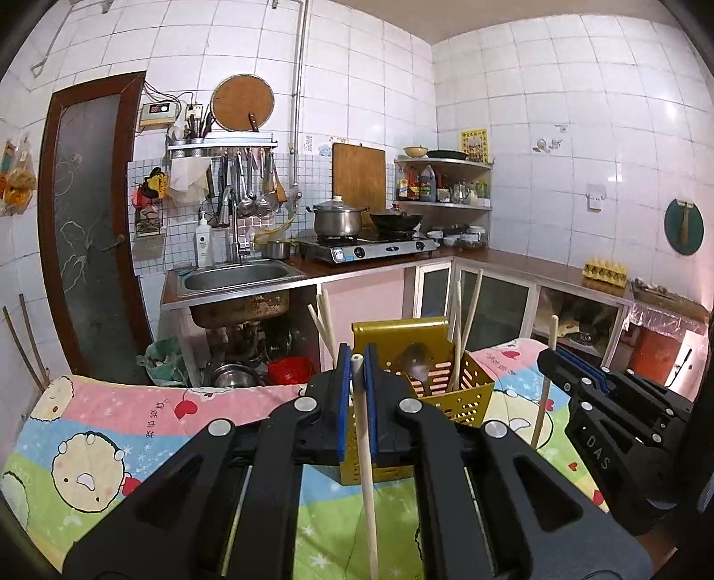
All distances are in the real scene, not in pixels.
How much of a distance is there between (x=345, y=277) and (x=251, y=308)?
1.341 ft

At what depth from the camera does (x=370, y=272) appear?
4.032 ft

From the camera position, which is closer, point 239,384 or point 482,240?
point 239,384

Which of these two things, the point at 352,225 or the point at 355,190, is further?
the point at 355,190

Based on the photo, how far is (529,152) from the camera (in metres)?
1.513

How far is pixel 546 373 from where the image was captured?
150mm

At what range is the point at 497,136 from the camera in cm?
167.7

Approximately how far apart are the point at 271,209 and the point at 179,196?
1.686 feet

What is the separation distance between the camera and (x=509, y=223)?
1.780m

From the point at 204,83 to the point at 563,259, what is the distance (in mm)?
2449

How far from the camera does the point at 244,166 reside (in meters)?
1.254

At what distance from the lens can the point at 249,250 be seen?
138.2 centimetres

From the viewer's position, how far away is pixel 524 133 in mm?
1497

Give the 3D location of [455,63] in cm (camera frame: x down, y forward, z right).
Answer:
(-194.5, 173.4, 86.8)

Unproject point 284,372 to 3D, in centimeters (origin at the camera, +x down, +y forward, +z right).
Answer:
(43.1, 127.2, -35.6)

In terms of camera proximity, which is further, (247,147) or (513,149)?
(513,149)

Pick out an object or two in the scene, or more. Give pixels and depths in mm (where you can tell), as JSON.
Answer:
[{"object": "pale chopstick", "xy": [368, 468]}, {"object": "yellow perforated utensil basket", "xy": [464, 392], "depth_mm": 223}, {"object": "pot", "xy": [337, 218], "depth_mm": 1300}, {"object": "dark door", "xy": [89, 223]}, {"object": "sink", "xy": [241, 274], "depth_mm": 1125}]

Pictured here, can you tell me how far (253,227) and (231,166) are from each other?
0.357 meters
